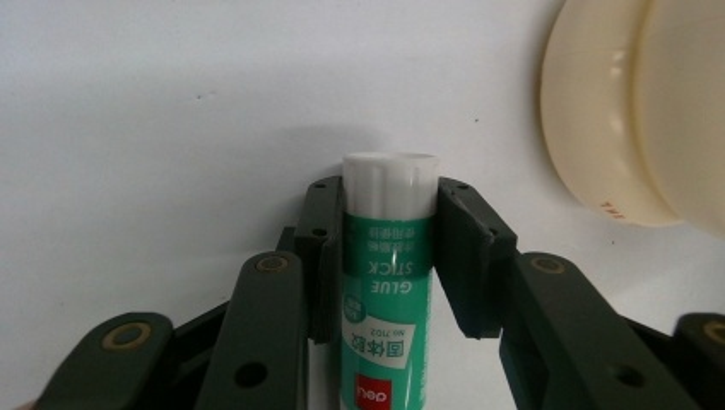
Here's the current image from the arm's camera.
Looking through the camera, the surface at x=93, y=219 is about 8.6cm away.
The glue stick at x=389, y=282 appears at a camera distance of 8.3cm.
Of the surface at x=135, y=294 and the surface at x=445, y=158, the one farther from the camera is the surface at x=445, y=158.
